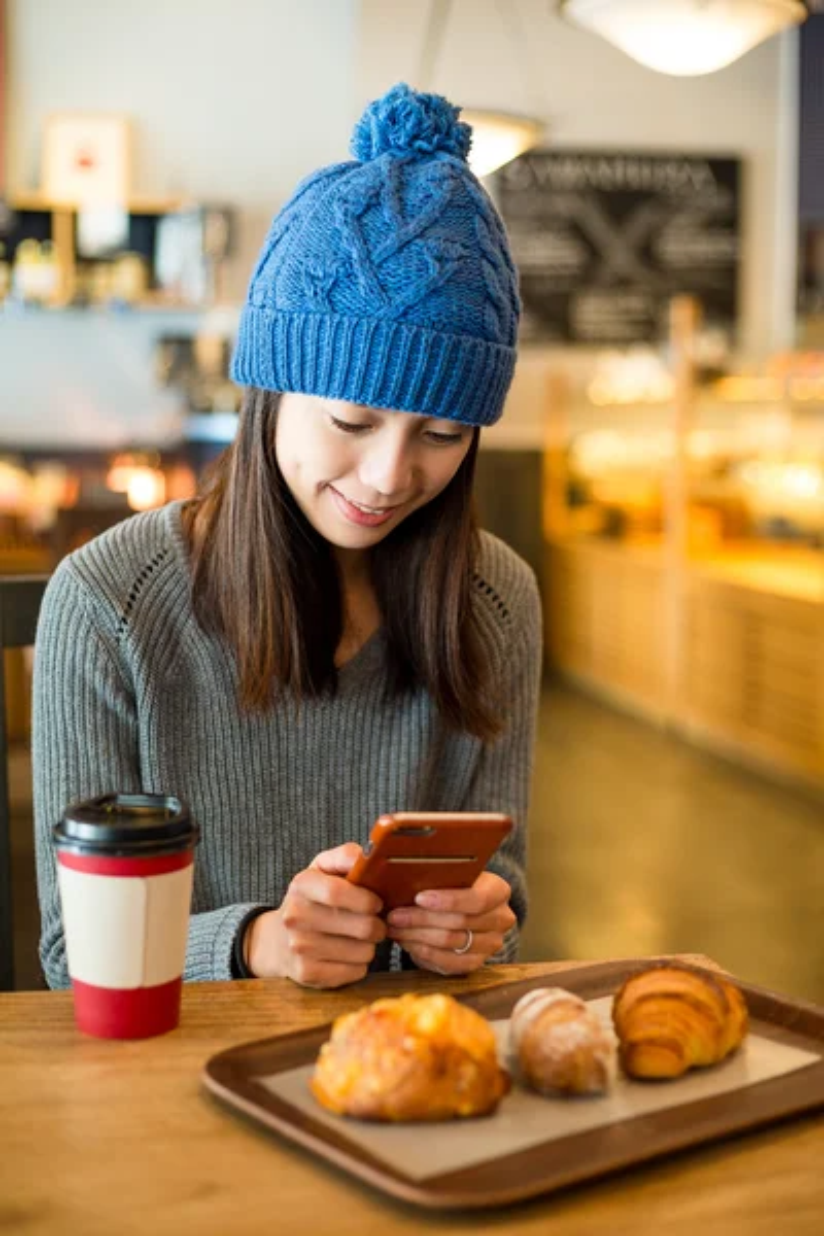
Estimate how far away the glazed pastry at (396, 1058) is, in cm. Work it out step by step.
Edges: (310, 1079), (507, 1079)
Physical span ~ 12.1 cm
Span in pixels = 507 - 310 = 197 px
Focal length ~ 1570 px
Distance = focal length * physical span / span in pixels = 1570 * 12.1 / 197 = 96.4 cm
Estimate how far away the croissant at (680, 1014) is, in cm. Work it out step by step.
Edges: (612, 1021), (748, 1021)
Physical span ~ 9.2 cm
Span in pixels = 748 - 612 = 136 px
Distance = focal length * physical span / span in pixels = 1570 * 9.2 / 136 = 106.2 cm
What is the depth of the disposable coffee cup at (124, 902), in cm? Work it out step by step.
Edges: (124, 794), (124, 1040)
Physical span ~ 17.5 cm
Span in pixels = 1040 - 794 = 246 px
Distance = focal length * physical span / span in pixels = 1570 * 17.5 / 246 = 111.7 cm
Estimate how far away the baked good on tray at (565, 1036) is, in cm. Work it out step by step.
Edges: (559, 987), (559, 1098)
Physical span ~ 7.1 cm
Span in pixels = 1098 - 987 = 111 px
Distance = focal length * physical span / span in pixels = 1570 * 7.1 / 111 = 100.4 cm
